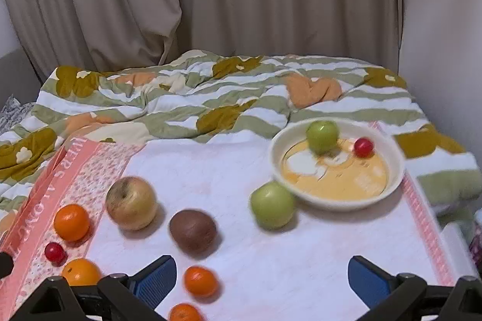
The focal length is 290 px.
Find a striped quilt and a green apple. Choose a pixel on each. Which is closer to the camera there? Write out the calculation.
Striped quilt: at (203, 95), depth: about 103.8 cm
Green apple: at (272, 203), depth: about 33.5 cm
Comparison: 33.5 < 103.8
Closer: green apple
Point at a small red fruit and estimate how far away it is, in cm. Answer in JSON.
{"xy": [364, 146], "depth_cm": 42.8}
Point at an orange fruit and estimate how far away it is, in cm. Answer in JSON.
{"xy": [71, 222], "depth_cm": 34.0}
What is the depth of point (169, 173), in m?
0.451
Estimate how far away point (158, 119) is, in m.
0.917
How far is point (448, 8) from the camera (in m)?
0.725
